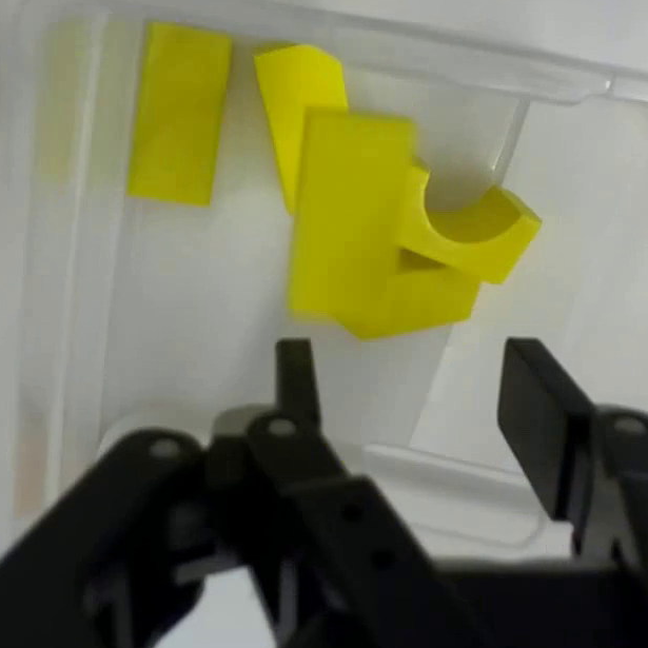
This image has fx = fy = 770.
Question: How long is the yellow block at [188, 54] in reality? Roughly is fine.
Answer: 0.06 m

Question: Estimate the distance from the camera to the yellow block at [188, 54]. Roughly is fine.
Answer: 0.25 m

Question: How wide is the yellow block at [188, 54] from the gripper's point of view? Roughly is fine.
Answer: 0.03 m

